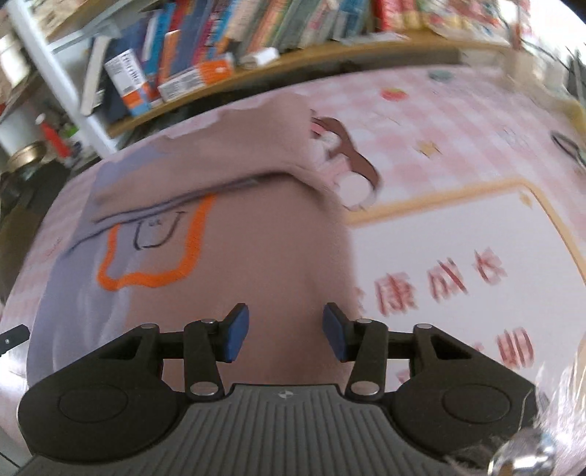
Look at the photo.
The camera is separated from the sweater at 278,256 by 20cm.
The surface at 257,15 is more remote from the camera than the surface at 214,152 by 9cm.
In camera coordinates, the surface at 111,118 has a depth of 50cm.
The surface at 269,71 has a depth from the camera of 41cm.
The depth of the surface at 63,116 is 55cm.
The distance from the camera to the surface at 202,335 is 8cm.
In this image, the depth of the surface at 433,169 is roughly 22cm.
The distance of the surface at 269,71 from the surface at 111,118 is about 39cm.
